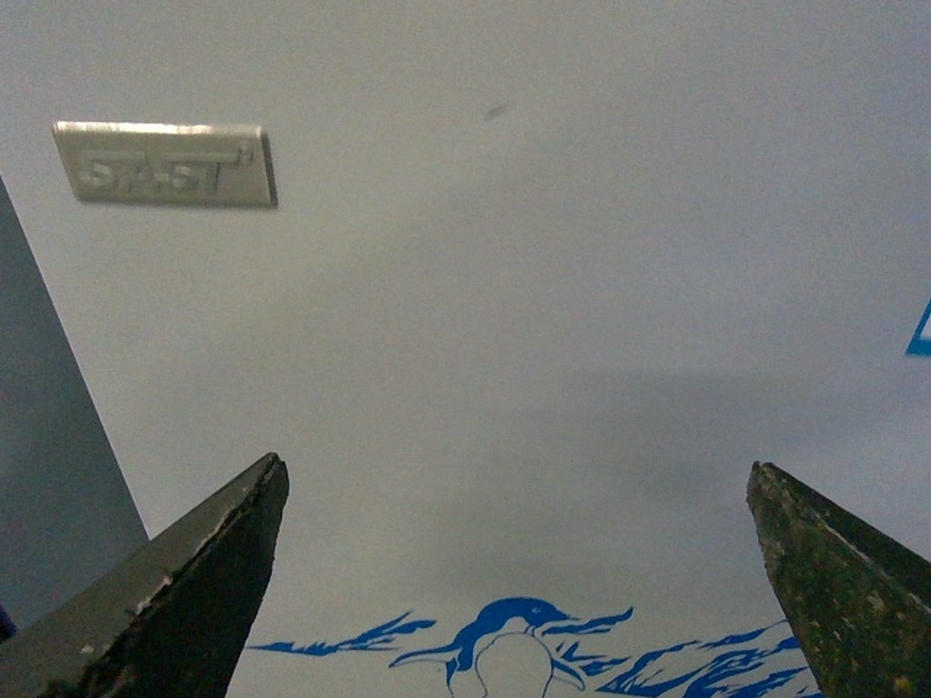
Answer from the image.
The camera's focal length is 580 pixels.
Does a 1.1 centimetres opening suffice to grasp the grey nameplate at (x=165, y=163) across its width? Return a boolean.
false
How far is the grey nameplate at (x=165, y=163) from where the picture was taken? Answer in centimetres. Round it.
I'd estimate 19 centimetres.
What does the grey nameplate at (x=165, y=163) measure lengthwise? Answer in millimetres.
I make the grey nameplate at (x=165, y=163) about 72 millimetres.
